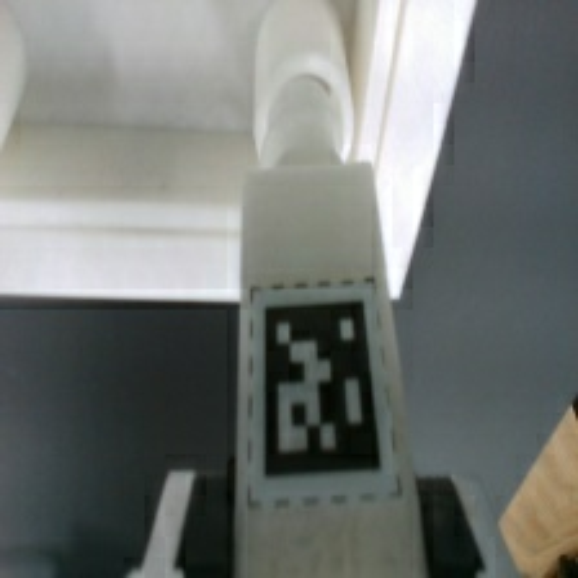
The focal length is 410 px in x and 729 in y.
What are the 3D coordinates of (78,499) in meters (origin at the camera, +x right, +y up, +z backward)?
(-0.152, -0.086, -0.290)

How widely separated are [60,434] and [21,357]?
0.147 feet

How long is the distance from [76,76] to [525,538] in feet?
7.596

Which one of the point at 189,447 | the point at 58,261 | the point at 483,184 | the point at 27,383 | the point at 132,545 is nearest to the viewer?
the point at 58,261

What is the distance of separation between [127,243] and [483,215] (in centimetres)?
16.0

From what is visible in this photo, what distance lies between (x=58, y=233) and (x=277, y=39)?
0.293ft

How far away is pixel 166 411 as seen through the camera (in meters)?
0.250

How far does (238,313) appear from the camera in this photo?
0.712 ft

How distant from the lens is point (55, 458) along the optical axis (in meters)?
0.265

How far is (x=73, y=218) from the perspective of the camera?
5.84 inches

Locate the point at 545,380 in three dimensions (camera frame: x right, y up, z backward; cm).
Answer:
(16.0, -3.4, -25.9)

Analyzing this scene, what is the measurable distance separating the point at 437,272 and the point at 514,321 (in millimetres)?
57

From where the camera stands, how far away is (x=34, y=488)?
28.1cm

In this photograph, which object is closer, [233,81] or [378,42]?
[378,42]

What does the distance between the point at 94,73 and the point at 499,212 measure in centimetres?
18.0

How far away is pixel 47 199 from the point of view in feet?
0.480

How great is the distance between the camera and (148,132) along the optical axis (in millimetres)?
163

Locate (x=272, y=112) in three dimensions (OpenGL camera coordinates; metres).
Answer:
(-0.006, 0.028, -0.117)

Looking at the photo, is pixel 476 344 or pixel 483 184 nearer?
pixel 483 184

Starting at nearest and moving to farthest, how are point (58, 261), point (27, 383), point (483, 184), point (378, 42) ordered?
point (378, 42) < point (58, 261) < point (483, 184) < point (27, 383)

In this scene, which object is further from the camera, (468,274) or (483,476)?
(483,476)

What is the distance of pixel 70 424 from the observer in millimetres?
250

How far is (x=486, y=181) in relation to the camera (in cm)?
18.8
